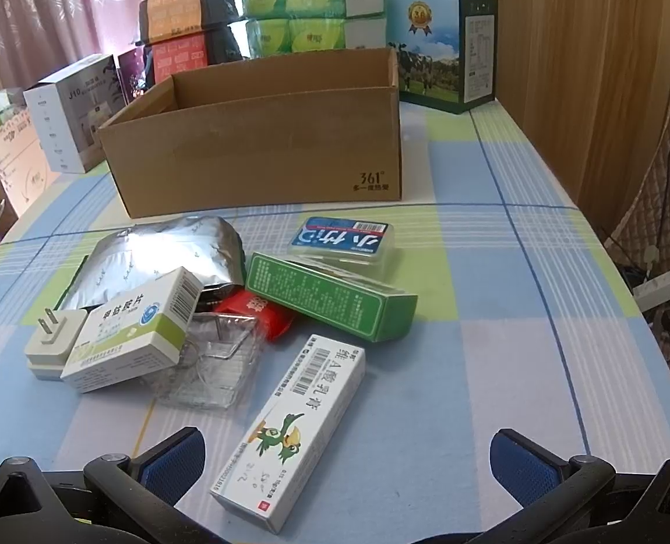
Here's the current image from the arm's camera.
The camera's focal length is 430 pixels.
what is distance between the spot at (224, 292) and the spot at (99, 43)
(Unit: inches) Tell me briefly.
About 64.1 inches, straight-line.

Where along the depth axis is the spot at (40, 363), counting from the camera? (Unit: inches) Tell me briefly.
11.8 inches from the camera.

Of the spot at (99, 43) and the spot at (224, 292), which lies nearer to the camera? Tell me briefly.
The spot at (224, 292) is the nearer one.

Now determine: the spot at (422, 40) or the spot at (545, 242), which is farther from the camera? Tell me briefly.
The spot at (422, 40) is more distant.

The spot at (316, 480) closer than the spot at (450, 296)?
Yes.

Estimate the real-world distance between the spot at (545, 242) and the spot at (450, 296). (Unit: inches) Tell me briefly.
Roughly 5.1 inches.

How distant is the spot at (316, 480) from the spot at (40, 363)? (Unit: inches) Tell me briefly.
Roughly 9.9 inches.

